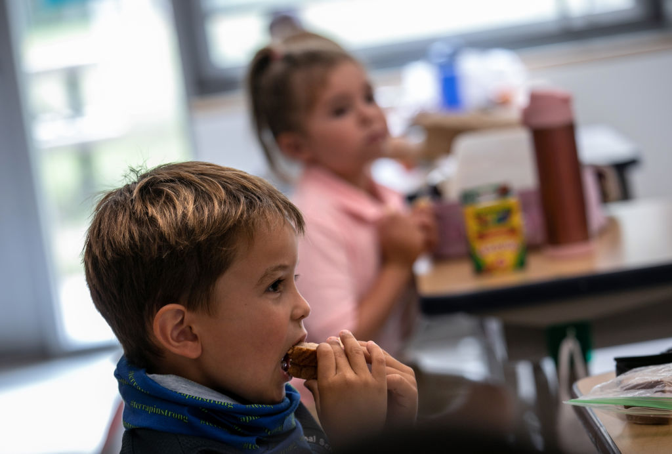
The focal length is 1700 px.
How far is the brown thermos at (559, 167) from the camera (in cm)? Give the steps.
Opposite edges: (544, 90), (565, 244)
Actual span parallel to the image plane: about 23.5 cm
Span in pixels = sqrt((565 - 544)^2 + (244 - 90)^2) = 155 px
Depth = focal length * actual span / span in pixels = 1700 * 23.5 / 155 = 257.7 cm
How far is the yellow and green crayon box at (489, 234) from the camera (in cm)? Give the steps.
Opposite edges: (493, 184), (493, 273)
Actual span parallel to the image plane: about 13.3 cm
Span in pixels = 273 - 184 = 89 px
Depth = focal length * actual span / span in pixels = 1700 * 13.3 / 89 = 254.0 cm
